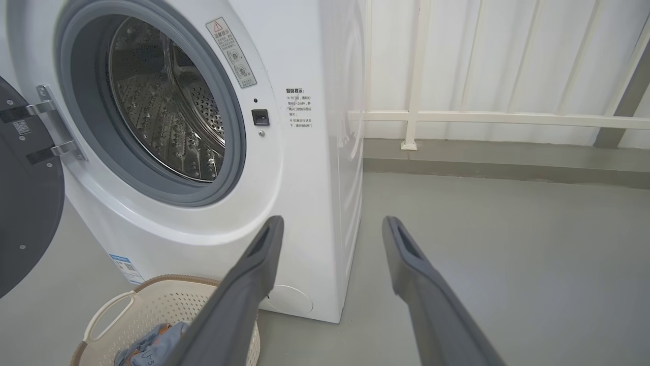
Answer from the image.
Q: Out of point (41, 172) and point (481, 81), which is closer in?
A: Point (41, 172).
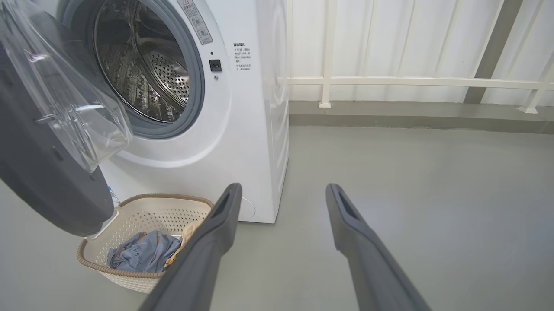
Q: Out of point (191, 12) and point (136, 258), which is closer in?
A: Point (191, 12).
